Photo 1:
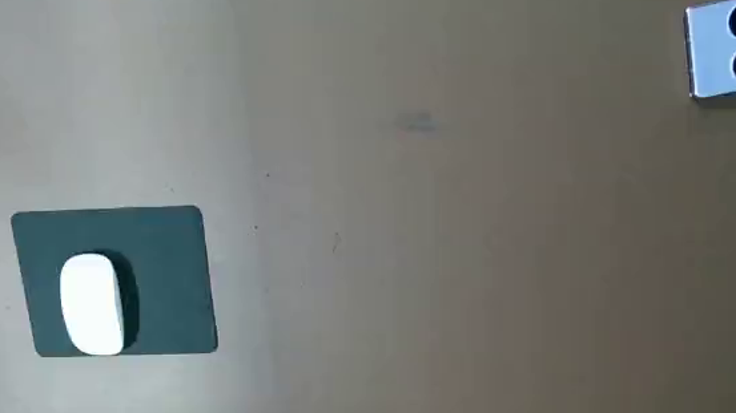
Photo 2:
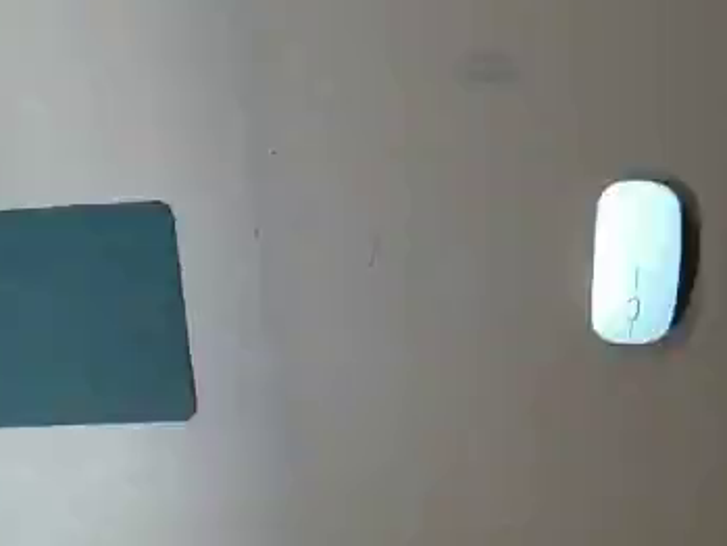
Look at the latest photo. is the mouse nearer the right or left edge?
right

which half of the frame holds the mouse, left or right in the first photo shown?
left

